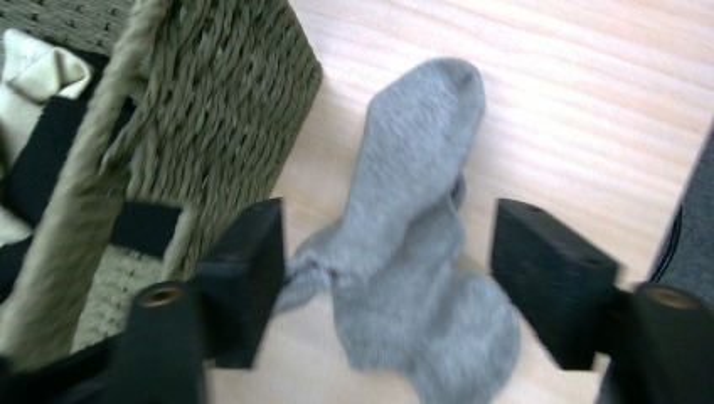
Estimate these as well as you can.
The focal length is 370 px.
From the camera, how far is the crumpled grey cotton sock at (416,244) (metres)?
0.185
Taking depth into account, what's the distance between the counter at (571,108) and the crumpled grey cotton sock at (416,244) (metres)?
0.105
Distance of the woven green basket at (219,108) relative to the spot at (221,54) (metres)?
0.019
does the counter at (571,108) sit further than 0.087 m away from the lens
Yes.
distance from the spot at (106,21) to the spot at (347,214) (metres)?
0.192
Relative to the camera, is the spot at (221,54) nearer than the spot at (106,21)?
Yes.
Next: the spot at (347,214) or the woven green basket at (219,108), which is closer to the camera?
woven green basket at (219,108)
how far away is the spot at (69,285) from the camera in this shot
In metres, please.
0.096
